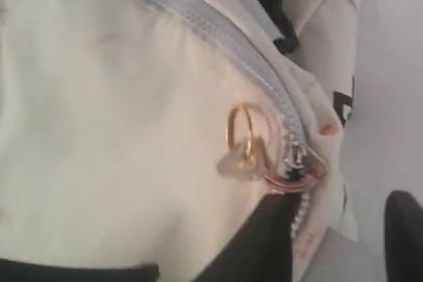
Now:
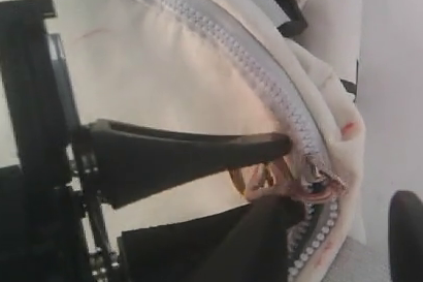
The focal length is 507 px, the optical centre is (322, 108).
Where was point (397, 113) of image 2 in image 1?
[388, 125]
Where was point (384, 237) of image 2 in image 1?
[375, 240]
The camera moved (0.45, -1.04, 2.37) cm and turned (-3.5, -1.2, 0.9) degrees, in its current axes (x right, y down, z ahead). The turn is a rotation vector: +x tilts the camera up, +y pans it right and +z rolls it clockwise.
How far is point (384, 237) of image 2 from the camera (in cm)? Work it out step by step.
Same point in image 1: (375, 240)
Lens distortion: small
Corrected for the turn = (375, 240) rotated by (3.5, 1.2, -0.9) degrees = (387, 207)
Disparity in y = 207 - 237 = -30 px
Pixels from centre = 207 - 108 = 99 px
Depth = (focal length * move down - pixels from centre * move ahead) / disparity = (507 * (-1.04) - 99 * 2.37) / (-30) = (-527.28 - 234.63) / (-30) = -761.91 / (-30) = 25.4 cm
